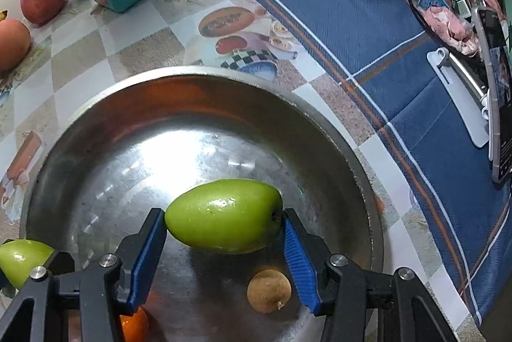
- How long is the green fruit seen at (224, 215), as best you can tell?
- 2.1in
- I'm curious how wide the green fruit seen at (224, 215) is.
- 1.3in
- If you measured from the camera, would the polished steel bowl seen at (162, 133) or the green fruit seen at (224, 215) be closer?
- the green fruit
